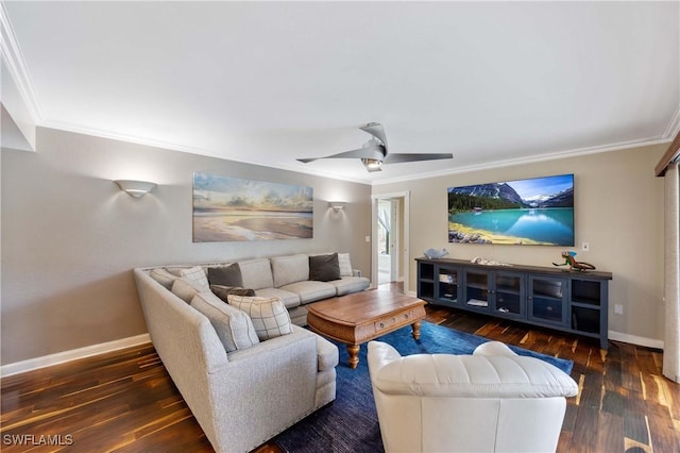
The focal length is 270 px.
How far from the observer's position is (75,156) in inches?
112

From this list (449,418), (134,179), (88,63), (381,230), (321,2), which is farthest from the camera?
(381,230)

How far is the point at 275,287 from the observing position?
3943 millimetres

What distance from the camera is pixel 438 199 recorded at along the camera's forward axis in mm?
4957

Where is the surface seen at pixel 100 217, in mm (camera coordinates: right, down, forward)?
(-2580, -97, 2955)

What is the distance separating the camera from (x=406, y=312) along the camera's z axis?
119 inches

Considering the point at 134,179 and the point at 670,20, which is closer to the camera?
the point at 670,20

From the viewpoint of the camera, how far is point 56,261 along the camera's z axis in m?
2.74

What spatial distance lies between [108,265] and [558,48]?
4.30 meters

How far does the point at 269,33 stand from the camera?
1.48m

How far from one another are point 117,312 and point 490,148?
191 inches

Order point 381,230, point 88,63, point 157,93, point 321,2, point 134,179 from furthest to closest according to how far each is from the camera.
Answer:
1. point 381,230
2. point 134,179
3. point 157,93
4. point 88,63
5. point 321,2

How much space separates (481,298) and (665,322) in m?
1.80

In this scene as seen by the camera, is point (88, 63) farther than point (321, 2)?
Yes

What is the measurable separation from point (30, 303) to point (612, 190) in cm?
643

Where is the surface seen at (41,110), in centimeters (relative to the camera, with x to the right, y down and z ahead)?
(-266, -104, 245)

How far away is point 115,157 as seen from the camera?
305cm

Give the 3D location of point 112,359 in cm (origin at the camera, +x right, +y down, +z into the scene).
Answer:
(-235, 137, 283)

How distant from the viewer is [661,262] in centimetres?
303

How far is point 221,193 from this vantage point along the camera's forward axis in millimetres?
3832

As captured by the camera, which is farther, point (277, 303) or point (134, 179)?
point (134, 179)

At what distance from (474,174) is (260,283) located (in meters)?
3.76

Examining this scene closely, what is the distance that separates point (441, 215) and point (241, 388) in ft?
14.0
